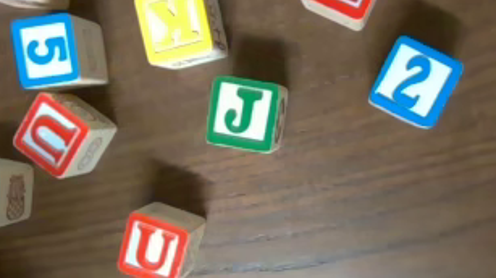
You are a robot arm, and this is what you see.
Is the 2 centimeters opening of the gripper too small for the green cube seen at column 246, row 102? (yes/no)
yes

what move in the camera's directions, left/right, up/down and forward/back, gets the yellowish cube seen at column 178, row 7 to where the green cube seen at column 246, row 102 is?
right by 2.9 centimeters, down by 4.1 centimeters and forward by 0.3 centimeters

